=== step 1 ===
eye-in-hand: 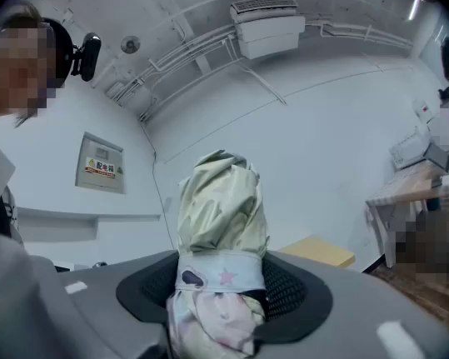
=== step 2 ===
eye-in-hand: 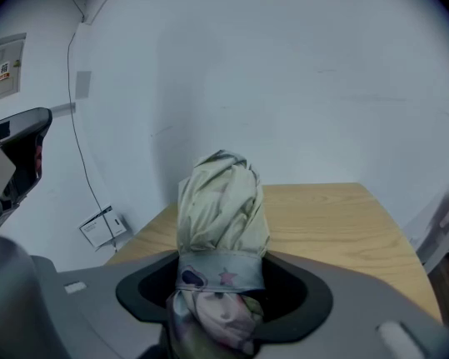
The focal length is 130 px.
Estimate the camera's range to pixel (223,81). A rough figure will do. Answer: 30 cm
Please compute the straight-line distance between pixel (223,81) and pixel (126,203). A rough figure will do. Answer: 101 cm
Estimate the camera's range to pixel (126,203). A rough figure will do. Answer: 80 cm
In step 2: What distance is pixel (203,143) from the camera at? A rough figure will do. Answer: 40 cm
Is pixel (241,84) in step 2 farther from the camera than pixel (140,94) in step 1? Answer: No
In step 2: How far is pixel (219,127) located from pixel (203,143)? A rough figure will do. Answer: 8 cm
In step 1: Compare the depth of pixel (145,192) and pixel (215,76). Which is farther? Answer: Pixel (215,76)
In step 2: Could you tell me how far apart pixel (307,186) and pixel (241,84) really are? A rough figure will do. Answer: 33 cm
